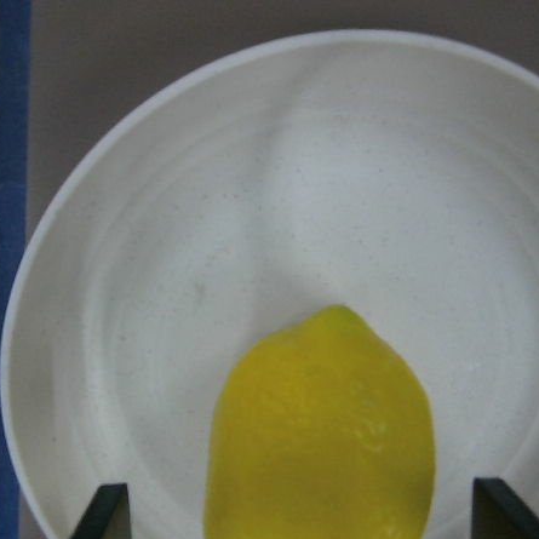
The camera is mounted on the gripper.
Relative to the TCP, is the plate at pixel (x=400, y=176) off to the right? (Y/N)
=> Y
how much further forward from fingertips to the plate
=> 0.02 metres
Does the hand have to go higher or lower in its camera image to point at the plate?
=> Up
